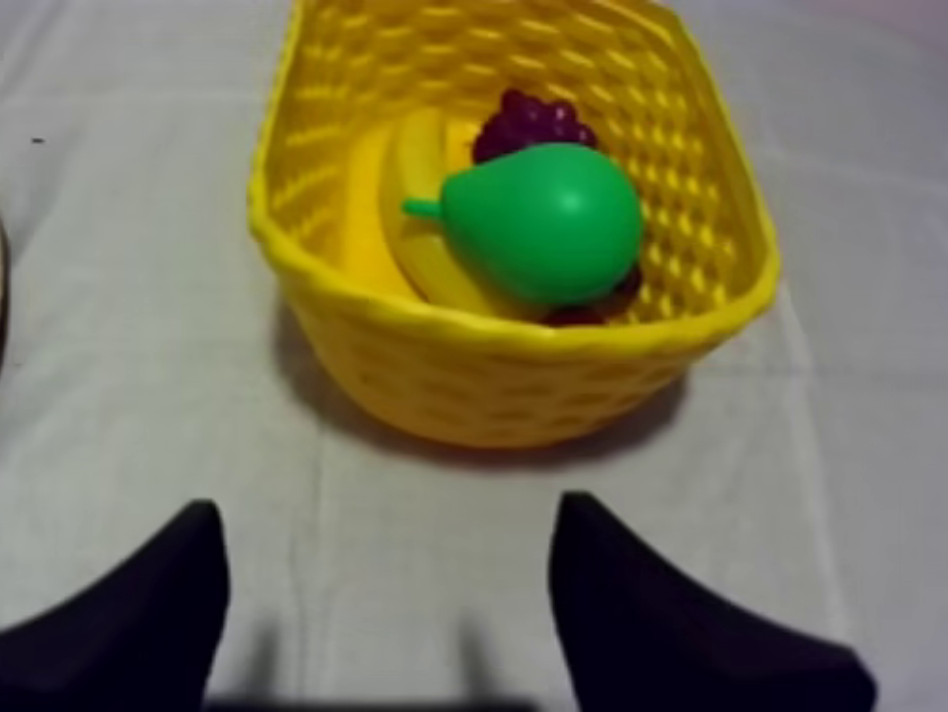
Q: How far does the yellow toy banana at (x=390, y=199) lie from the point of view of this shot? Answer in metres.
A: Looks like 0.335 metres.
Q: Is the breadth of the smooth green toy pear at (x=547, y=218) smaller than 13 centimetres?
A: yes
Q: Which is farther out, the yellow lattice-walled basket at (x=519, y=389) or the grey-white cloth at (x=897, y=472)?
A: Looks like the grey-white cloth.
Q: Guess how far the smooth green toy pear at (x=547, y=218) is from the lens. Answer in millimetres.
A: The depth is 265 millimetres.
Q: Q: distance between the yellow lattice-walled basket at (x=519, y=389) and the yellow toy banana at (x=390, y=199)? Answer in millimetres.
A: Roughly 141 millimetres in a straight line.
